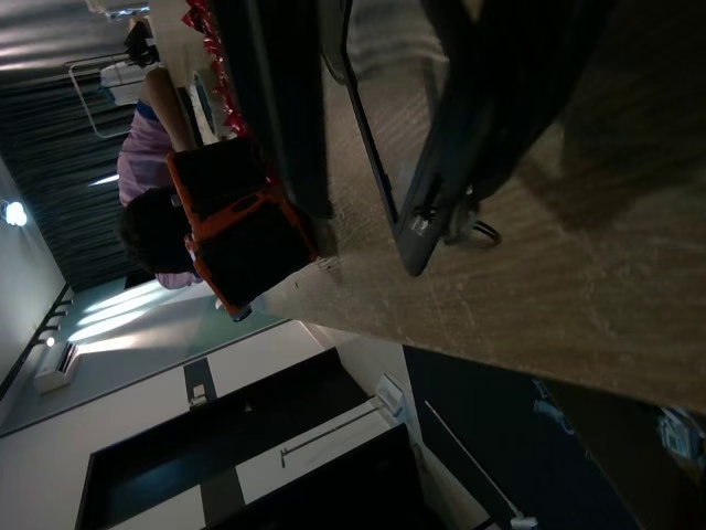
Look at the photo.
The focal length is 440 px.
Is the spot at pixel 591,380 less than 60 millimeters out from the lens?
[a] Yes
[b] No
b
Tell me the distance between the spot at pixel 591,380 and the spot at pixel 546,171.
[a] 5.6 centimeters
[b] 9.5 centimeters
a
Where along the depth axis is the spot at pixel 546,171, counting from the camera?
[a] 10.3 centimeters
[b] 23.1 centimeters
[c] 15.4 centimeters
a
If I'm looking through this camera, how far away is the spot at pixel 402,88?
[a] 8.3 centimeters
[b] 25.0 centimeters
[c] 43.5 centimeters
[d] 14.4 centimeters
d
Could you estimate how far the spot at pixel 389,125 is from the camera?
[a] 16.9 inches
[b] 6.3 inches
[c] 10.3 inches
b
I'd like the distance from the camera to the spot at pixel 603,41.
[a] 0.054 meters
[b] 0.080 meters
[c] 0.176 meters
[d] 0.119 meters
b
